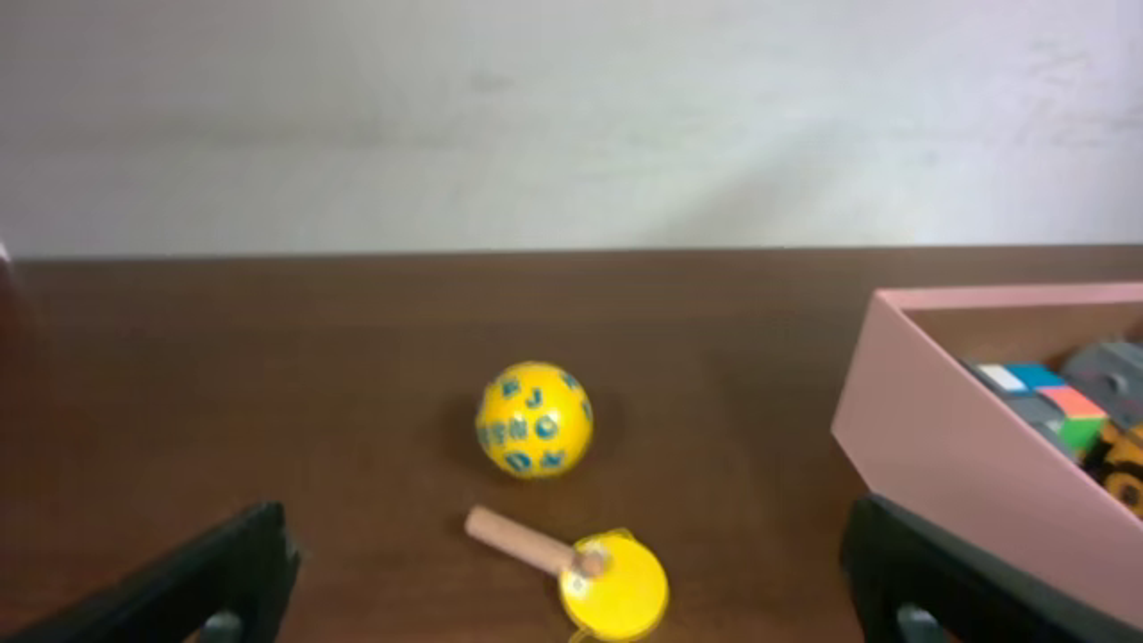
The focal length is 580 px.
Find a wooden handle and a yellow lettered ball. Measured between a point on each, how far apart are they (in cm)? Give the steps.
Wooden handle: pixel (490, 527), depth ≈ 28.8 cm
Yellow lettered ball: pixel (533, 418), depth ≈ 30.3 cm
Difference across the image ≈ 5.6 cm
Depth difference = 30.3 - 28.8 = 1.5 cm
Distance = √(difference across the image² + depth difference²) = √(5.6² + 1.5²) = 5.8 cm
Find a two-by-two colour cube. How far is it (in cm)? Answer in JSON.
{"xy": [1054, 408], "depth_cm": 31.2}
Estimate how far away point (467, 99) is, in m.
0.55
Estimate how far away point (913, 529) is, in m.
0.08
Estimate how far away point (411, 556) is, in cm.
29.0
